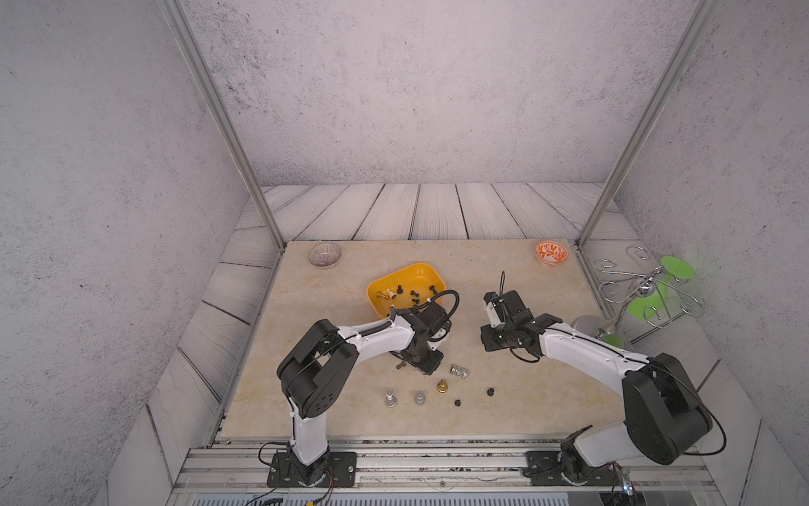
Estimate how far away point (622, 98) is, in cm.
87.1
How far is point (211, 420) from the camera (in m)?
0.863
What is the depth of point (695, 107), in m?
0.763
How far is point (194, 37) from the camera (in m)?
0.758
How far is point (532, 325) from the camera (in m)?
0.649
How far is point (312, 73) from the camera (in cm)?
82.6
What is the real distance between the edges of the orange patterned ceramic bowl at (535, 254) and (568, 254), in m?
0.113
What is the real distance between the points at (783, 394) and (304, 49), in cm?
124.3
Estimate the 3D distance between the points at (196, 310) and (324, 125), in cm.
60.9
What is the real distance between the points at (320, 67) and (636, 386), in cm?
94.4
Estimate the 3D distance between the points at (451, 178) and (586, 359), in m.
0.718
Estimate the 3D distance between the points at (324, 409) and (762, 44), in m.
1.049
